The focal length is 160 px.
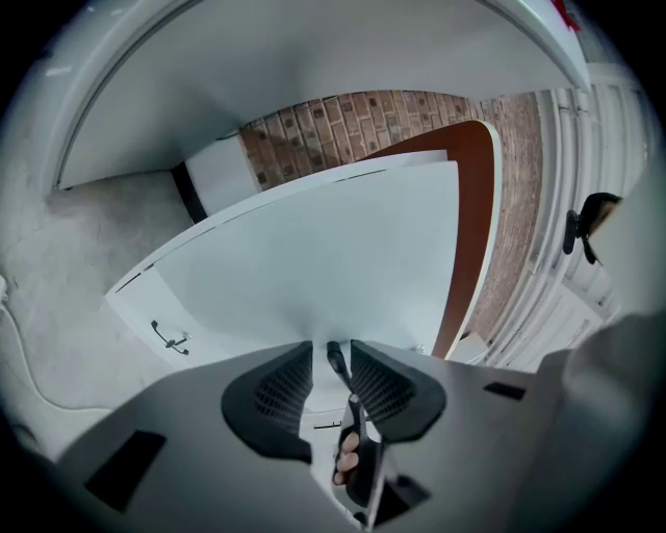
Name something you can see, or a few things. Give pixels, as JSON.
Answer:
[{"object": "small black handle", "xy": [170, 343]}]

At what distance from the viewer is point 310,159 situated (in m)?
0.56

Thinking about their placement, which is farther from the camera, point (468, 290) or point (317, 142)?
point (317, 142)

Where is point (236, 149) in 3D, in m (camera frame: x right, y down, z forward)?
(-0.370, -0.454, 0.471)

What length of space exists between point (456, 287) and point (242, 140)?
81.2 centimetres

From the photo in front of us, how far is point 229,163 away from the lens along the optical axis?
1.613ft

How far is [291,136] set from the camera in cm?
50.6

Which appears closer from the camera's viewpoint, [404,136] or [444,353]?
[444,353]

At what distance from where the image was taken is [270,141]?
1.649 feet

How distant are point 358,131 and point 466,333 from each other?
2.25 meters

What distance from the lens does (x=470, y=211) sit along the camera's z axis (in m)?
0.13

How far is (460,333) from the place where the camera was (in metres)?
0.20

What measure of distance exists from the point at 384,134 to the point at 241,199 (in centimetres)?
65.1

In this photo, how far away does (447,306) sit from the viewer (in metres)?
0.21

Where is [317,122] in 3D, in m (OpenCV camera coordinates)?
(-0.056, -0.564, 0.486)

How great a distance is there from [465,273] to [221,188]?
31.21 inches

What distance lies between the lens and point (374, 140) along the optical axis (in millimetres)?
536

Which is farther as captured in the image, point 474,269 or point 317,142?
point 317,142
